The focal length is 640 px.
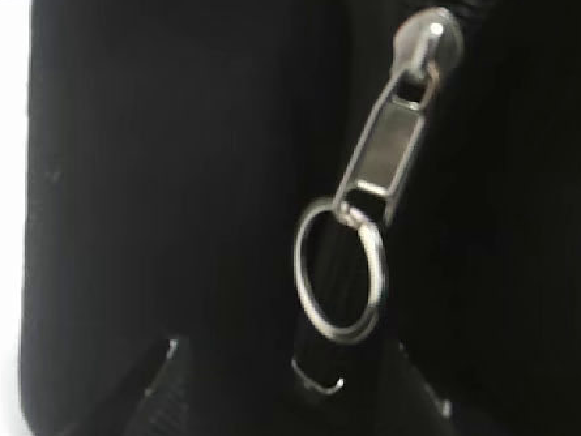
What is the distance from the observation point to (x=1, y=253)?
0.212 metres

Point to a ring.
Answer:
[338,272]

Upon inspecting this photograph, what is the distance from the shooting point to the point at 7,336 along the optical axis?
0.614 ft

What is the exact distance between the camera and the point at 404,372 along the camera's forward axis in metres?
0.103

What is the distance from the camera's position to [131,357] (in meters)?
0.133

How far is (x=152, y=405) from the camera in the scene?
0.091 meters

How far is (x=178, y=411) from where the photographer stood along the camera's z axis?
10.4cm

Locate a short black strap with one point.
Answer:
[319, 367]

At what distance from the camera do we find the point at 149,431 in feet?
0.285

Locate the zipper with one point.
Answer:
(469, 0)
